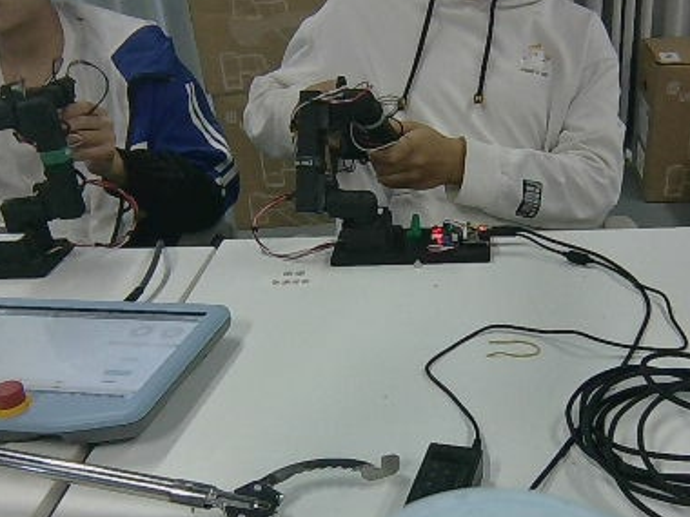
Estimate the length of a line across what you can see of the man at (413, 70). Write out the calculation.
True size ≈ 55.9 cm
Edge pixels: (278, 70), (618, 70)
Apparent size = 618 − 278 = 340 px
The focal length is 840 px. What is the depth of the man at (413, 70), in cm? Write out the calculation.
Distance = focal length × true size / apparent size = 840 × 55.9 / 340 = 138.1 cm
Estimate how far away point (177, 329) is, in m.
0.866
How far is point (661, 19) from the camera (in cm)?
303.9
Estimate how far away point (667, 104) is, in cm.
278.9
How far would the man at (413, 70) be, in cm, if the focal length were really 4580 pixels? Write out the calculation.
Distance = focal length × true size / apparent size = 4580 × 55.9 / 340 = 753.0 cm
